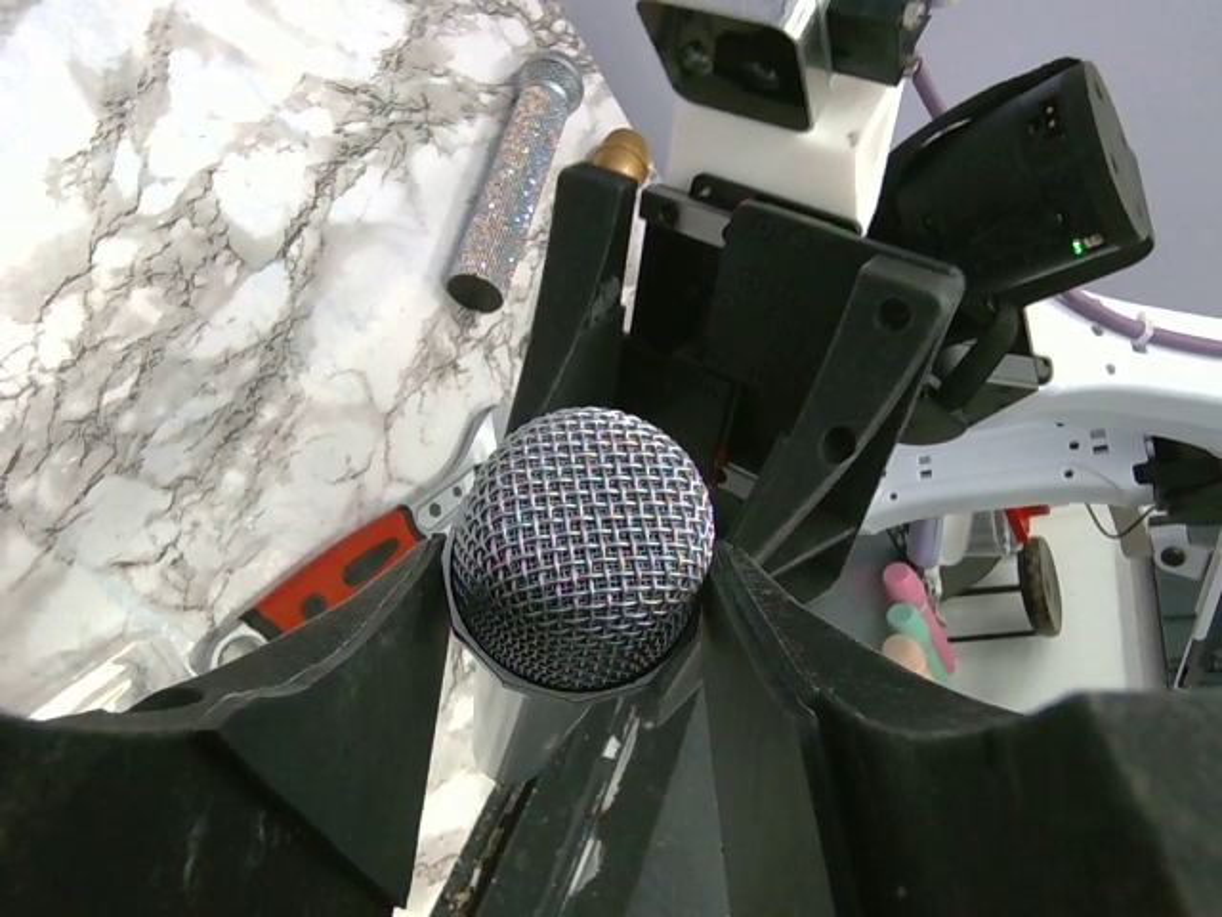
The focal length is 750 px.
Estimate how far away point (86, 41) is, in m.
0.350
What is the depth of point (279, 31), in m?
0.431
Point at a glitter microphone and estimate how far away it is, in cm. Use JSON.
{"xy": [548, 81], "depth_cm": 56.3}
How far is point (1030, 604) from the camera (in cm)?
202.0
